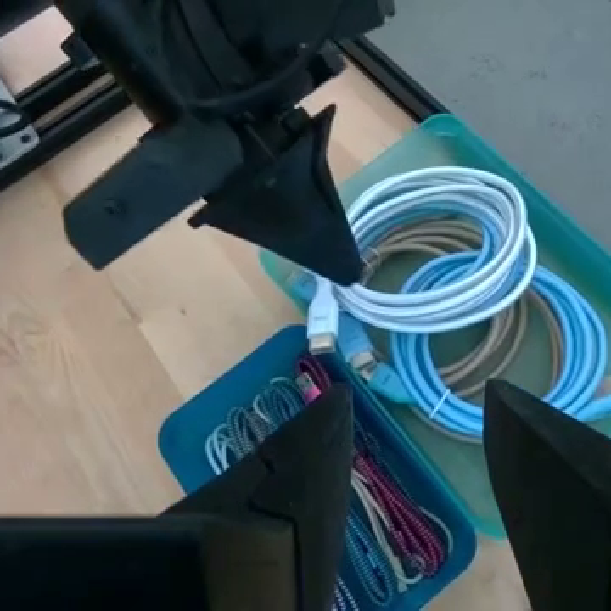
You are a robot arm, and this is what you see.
* **L/R offset to the blue bin near (196, 418):** Left 12.4 centimetres
* **axial distance tip to the blue bin near (196, 418):** 23.1 centimetres
